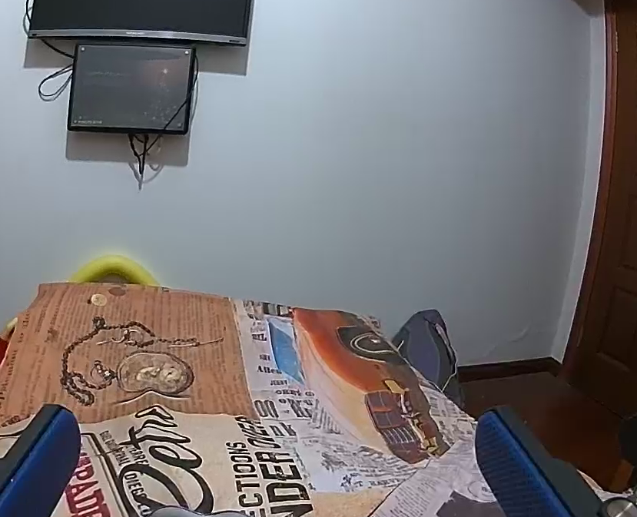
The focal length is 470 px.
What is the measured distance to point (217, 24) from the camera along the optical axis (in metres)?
1.372

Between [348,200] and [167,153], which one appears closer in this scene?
[167,153]

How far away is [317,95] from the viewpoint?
1.600m

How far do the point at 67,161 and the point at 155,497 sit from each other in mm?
1326

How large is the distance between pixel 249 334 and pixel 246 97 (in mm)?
945

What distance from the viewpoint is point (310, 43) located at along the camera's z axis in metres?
1.548

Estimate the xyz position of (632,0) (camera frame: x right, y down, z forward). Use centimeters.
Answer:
(154.7, -124.6, 164.9)

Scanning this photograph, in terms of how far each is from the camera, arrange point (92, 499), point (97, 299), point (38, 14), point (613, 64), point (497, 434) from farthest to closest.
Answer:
point (613, 64) → point (38, 14) → point (97, 299) → point (92, 499) → point (497, 434)

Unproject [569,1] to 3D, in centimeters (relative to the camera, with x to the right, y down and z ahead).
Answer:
(128.3, -128.2, 186.7)

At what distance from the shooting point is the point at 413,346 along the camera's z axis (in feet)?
5.765

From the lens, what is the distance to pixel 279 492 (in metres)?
0.427

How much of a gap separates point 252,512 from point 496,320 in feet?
6.277

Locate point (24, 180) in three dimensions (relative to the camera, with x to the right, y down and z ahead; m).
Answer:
(-0.976, -0.271, 1.344)

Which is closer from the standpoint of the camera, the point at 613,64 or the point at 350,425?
the point at 350,425

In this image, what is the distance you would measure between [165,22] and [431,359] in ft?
4.895

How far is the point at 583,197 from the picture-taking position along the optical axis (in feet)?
6.891

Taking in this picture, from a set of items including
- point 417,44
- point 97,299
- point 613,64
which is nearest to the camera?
point 97,299

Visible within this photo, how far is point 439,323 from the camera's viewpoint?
1813mm

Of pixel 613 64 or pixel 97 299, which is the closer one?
pixel 97 299

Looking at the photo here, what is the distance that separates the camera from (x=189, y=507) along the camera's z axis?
0.386 metres

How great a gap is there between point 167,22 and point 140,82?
218 mm

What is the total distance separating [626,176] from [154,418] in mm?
2174

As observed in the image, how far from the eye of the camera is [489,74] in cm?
179.6
